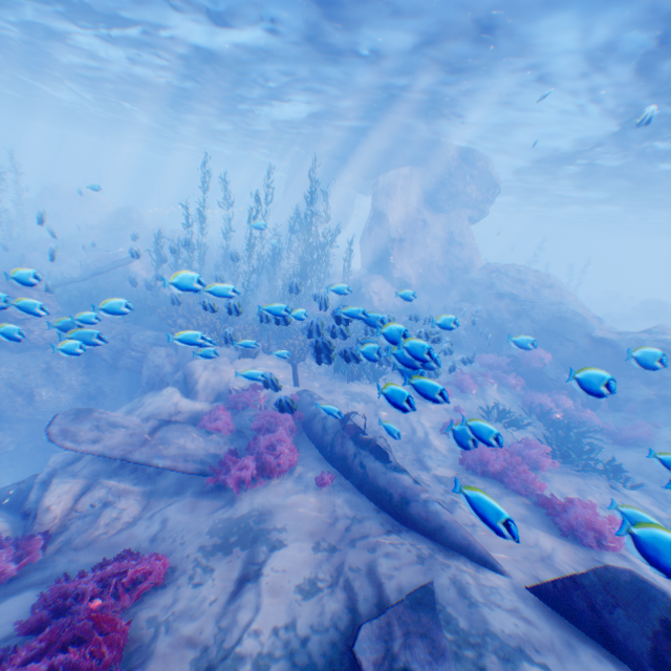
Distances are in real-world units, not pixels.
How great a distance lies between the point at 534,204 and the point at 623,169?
2042 centimetres

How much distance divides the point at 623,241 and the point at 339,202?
194 ft

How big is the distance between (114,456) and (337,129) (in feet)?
83.7

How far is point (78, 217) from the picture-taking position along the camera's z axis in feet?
112

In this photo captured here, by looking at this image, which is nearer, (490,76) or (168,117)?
(490,76)

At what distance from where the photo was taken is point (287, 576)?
480 centimetres

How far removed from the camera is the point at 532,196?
36.3 meters

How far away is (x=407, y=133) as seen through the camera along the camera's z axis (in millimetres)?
22766

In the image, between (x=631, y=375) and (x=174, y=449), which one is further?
(x=631, y=375)

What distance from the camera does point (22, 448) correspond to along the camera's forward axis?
13.9m

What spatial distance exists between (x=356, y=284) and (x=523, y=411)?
491 inches

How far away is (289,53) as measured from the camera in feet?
48.5

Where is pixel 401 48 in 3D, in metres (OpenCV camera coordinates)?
(2.51, -10.98, 12.84)

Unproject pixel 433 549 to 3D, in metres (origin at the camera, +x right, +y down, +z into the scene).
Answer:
(1.59, 3.47, 5.43)

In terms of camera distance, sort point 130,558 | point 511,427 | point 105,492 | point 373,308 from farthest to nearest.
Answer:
point 373,308
point 511,427
point 105,492
point 130,558

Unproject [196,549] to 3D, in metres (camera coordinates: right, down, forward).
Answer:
(-2.30, 3.54, 5.54)

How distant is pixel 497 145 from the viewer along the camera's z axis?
71.6ft

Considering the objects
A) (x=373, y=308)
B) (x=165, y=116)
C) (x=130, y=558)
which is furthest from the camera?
(x=165, y=116)

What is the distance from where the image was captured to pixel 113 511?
6699 millimetres

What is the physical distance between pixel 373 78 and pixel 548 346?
50.6 feet

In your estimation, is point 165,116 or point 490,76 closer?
point 490,76

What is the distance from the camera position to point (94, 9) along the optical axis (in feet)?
46.1

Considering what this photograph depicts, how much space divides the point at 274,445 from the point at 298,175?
3478cm
